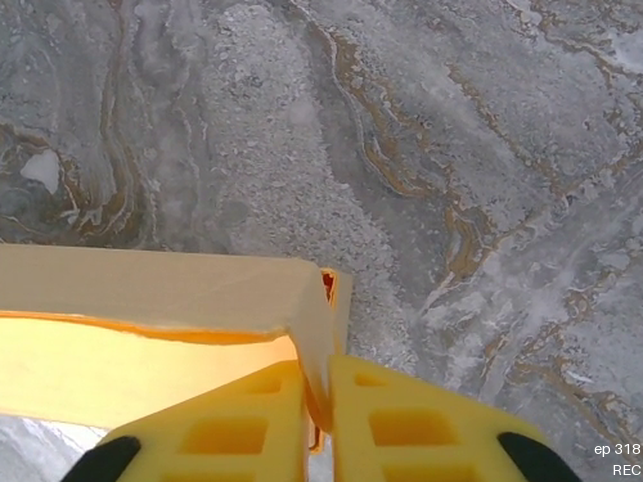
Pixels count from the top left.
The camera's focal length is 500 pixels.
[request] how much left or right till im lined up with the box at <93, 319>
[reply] Left: 0.038 metres.
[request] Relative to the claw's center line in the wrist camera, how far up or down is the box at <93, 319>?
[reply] Up: 0.016 metres.
